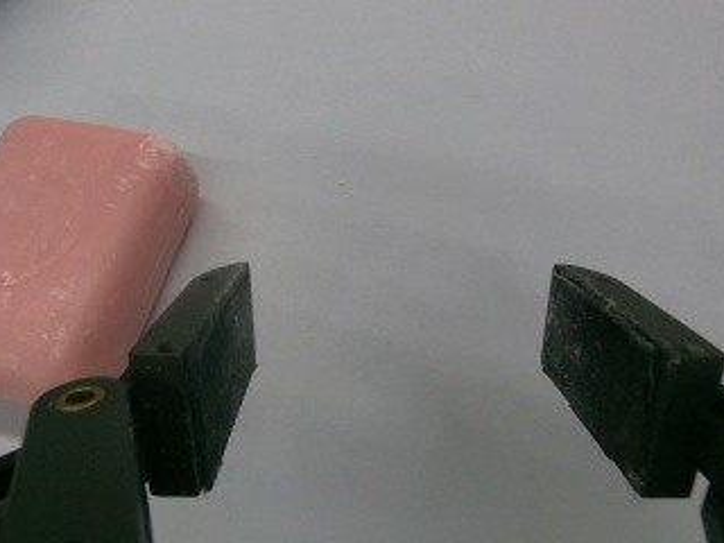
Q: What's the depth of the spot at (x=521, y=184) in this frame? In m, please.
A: 0.162
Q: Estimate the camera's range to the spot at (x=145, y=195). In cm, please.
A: 12.8
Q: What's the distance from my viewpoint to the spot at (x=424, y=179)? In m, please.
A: 0.163
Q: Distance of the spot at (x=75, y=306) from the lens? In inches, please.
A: 4.4
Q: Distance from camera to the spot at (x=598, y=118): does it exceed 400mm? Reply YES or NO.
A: NO
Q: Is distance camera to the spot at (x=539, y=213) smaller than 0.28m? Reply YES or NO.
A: YES
